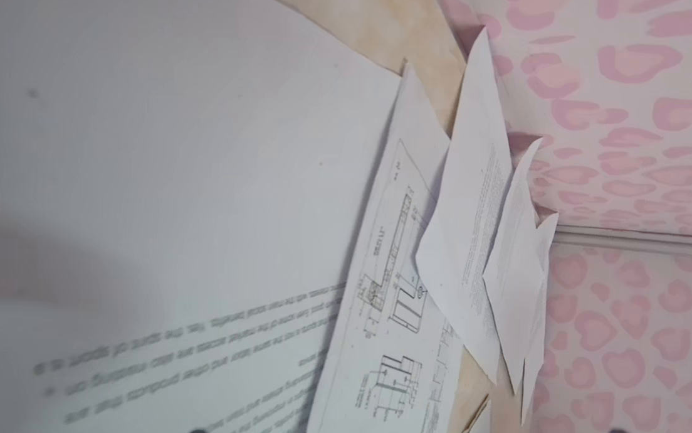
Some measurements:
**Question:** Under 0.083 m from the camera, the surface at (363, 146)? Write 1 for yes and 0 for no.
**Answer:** 0

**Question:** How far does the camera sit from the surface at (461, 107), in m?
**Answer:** Roughly 0.311 m

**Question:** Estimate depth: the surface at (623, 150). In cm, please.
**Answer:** Roughly 47.2 cm

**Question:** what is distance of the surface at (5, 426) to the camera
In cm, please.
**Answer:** Roughly 10.1 cm

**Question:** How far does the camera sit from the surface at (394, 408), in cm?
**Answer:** Roughly 25.5 cm

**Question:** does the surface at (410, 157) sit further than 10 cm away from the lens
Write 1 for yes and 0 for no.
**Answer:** 1

